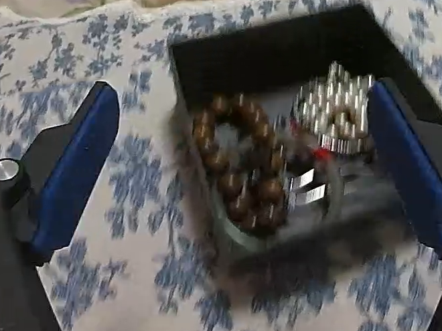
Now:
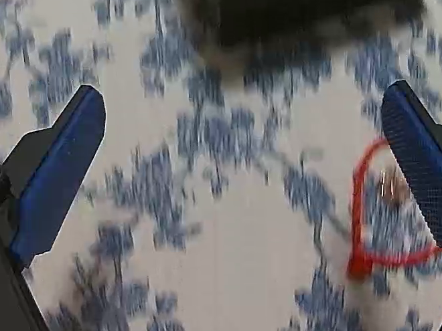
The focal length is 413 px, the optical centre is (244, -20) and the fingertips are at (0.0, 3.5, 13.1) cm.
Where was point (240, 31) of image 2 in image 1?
[250, 261]
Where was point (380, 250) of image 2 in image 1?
out of view
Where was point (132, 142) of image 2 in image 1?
out of view
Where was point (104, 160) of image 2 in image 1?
out of view
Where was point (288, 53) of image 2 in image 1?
[294, 280]
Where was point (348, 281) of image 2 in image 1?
out of view
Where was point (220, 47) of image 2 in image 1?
[231, 277]
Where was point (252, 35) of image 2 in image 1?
[262, 263]
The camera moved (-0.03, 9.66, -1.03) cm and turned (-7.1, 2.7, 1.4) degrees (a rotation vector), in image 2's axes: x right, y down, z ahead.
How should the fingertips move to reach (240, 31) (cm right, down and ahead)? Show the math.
In image 1: (250, 261)
Lens distortion: too large to triangulate
Depth by eye ≈ 19.5 cm
Right of the camera = (x - centre x) * depth / focal length = (240 - 244) * 19.5 / 413 = -0.2 cm
Down from the camera = (y - centre y) * depth / focal length = (31 - (-20)) * 19.5 / 413 = 2.4 cm
From the fingertips = (right, down, depth) - fingertips = (-0.2, 2.4, 19.5) - (0.0, 3.5, 13.1) = (-0.2, -1.1, 6.4) cm
If I closed now, would that point be between the fingertips? no
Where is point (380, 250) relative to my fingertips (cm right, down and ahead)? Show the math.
In image 1: out of view, so can't triangulate
Depth by eye ≈ 13.3 cm
Right of the camera ≈ 5.5 cm
Down from the camera ≈ 10.9 cm
From the fingertips = (right, down, depth) - fingertips = (5.5, 10.9, 13.3) - (0.0, 3.5, 13.1) = (5.5, 7.4, 0.2) cm
If I closed now, would that point be between the fingertips? no
